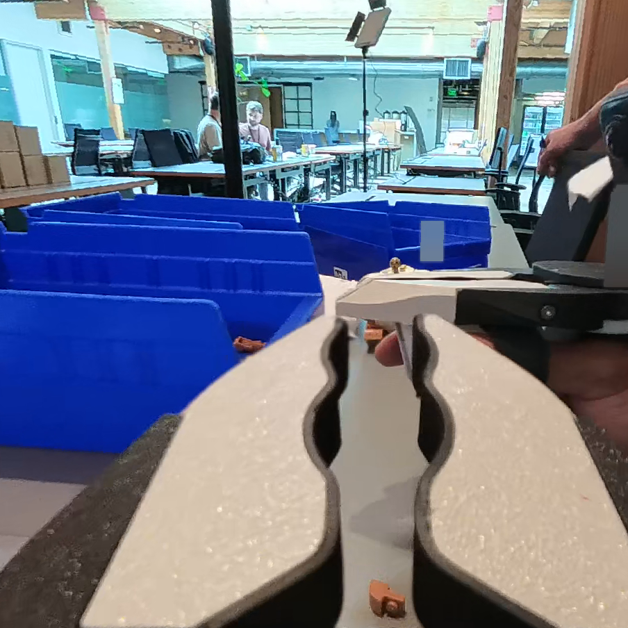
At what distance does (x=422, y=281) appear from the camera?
0.244 metres

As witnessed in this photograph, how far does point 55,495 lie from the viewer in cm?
30.5

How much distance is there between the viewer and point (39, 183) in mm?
2880

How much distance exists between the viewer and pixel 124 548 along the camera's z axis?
0.072m

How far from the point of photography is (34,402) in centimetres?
33.8

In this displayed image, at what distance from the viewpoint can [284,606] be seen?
6.5 cm

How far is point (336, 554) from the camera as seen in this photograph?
0.232ft

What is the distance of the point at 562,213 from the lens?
42.04 inches

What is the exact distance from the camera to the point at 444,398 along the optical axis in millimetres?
95
